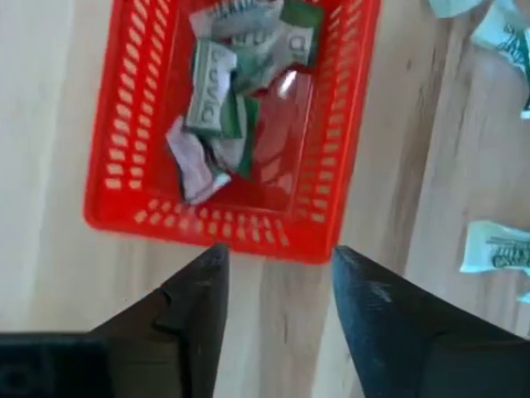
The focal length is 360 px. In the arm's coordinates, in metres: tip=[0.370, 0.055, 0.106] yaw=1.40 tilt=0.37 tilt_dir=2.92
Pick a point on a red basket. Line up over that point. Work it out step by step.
Red basket: pixel (274, 213)
Going straight down, the gripper lands at: (273, 246)
Error right in the picture: about 0.005 m
Error up in the picture: about 0.015 m
Picture right, in the arm's axes = (cos(yaw), sin(yaw)) = (cos(1.40), sin(1.40)) = (0.170, 0.985)
Picture up, in the arm's axes = (-sin(yaw), cos(yaw)) = (-0.985, 0.170)
Move = error right * picture right + error up * picture up = 0.005 * (0.170, 0.985) + 0.015 * (-0.985, 0.170) = (-0.014, 0.007) m
Goal = tip + move = (0.370, 0.055) + (-0.014, 0.007) = (0.356, 0.062) m
Length of the move = sqrt((-0.014)^2 + 0.007^2) = 0.016 m
Lined up to begin with (within 0.02 m)? 0.016 < 0.02, so yes
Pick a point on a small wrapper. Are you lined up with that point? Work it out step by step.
Small wrapper: pixel (202, 177)
Going straight down, the gripper lands at: (273, 246)
Error right in the picture: about -0.037 m
Error up in the picture: about 0.035 m
Picture right, in the arm's axes = (cos(yaw), sin(yaw)) = (cos(1.40), sin(1.40)) = (0.170, 0.985)
Picture up, in the arm's axes = (-sin(yaw), cos(yaw)) = (-0.985, 0.170)
Move = error right * picture right + error up * picture up = -0.037 * (0.170, 0.985) + 0.035 * (-0.985, 0.170) = (-0.041, -0.030) m
Goal = tip + move = (0.370, 0.055) + (-0.041, -0.030) = (0.329, 0.025) m
Length of the move = sqrt((-0.041)^2 + (-0.030)^2) = 0.051 m
Lined up (within 0.02 m)? 0.051 >= 0.02, so no
